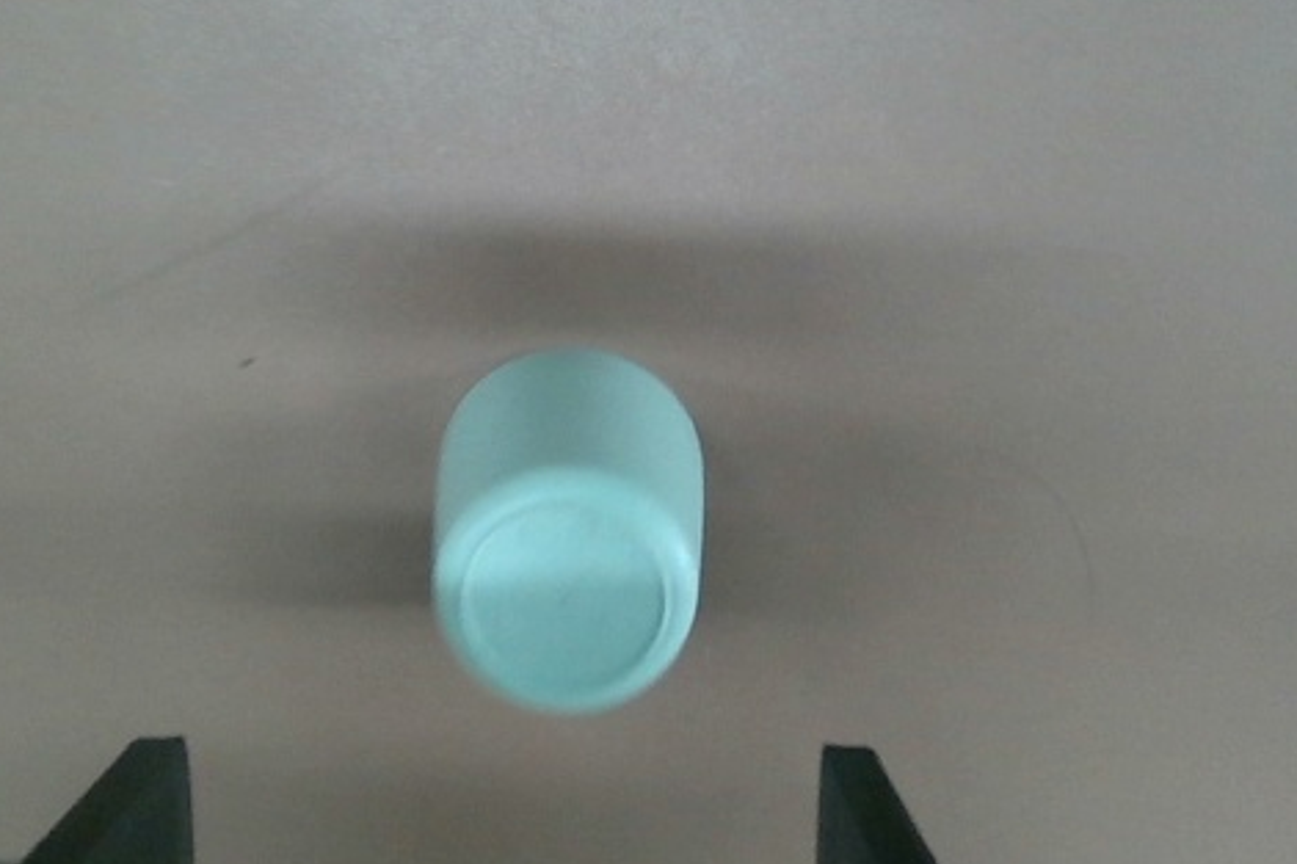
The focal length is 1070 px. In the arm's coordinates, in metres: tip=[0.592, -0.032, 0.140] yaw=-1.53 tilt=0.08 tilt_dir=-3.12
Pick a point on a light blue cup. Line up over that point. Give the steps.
Light blue cup: pixel (569, 462)
Where the gripper would land: (532, 609)
Gap right in the picture ≈ 0.008 m
Gap up in the picture ≈ 0.030 m
Picture right, in the arm's axes = (cos(yaw), sin(yaw)) = (cos(-1.53), sin(-1.53)) = (0.041, -0.999)
Picture up, in the arm's axes = (-sin(yaw), cos(yaw)) = (0.999, 0.041)
Move = gap right · picture right + gap up · picture up = 0.008 · (0.041, -0.999) + 0.030 · (0.999, 0.041) = (0.030, -0.007) m
Target = tip + move = (0.592, -0.032) + (0.030, -0.007) = (0.622, -0.039) m
Length of the move = √(0.030² + (-0.007)²) = 0.031 m
Lined up before the move (within 0.02 m)? 0.031 ≥ 0.02, so no
